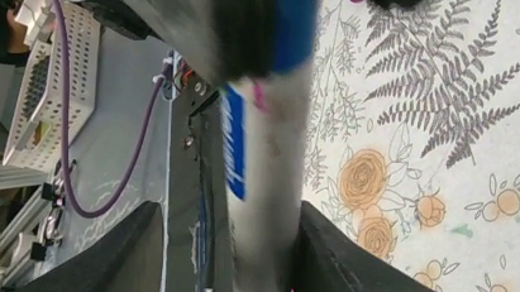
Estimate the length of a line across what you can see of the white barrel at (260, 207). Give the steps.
Actual size ≈ 1.4 cm
Opposite edges: (227, 205), (299, 210)
Apparent size = √((299 − 227)² + (210 − 205)²) = 72 px
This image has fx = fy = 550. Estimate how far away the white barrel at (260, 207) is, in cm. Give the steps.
Distance = focal length × actual size / apparent size = 550 × 1.4 / 72 = 10.7 cm
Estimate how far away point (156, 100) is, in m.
0.67
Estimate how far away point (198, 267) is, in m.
0.46
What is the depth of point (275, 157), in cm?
9.2
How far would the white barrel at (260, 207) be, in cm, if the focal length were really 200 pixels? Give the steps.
Distance = focal length × actual size / apparent size = 200 × 1.4 / 72 = 3.9 cm
